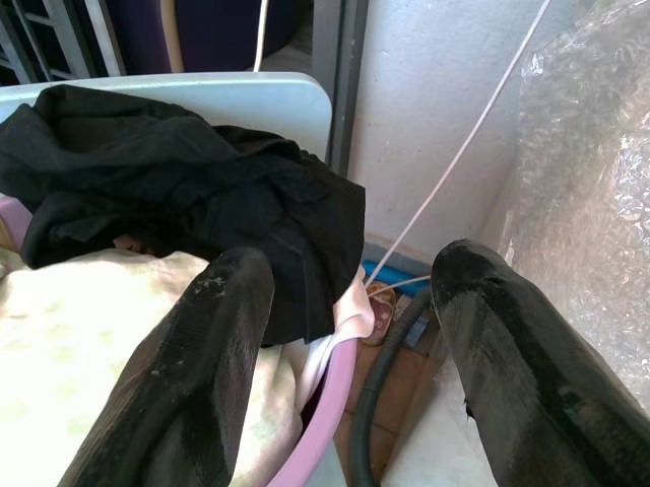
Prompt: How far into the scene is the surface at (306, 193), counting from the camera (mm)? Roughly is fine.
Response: 290

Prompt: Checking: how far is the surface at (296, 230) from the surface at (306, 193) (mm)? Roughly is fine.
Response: 32

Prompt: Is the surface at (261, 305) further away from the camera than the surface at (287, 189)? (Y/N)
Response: N

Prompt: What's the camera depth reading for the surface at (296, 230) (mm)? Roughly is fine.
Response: 273

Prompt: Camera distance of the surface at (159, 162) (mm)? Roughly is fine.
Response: 270

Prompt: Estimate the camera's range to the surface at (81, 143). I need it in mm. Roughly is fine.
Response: 296

